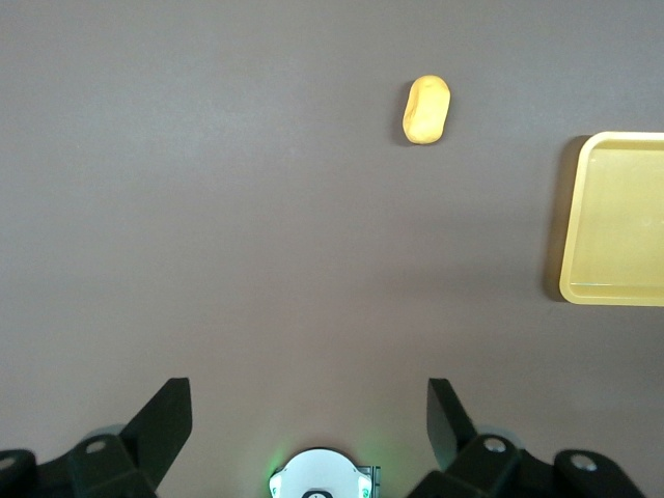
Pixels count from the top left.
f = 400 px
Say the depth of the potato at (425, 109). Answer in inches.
21.3 in
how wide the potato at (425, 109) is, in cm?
5.8 cm
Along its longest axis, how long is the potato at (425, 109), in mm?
92 mm
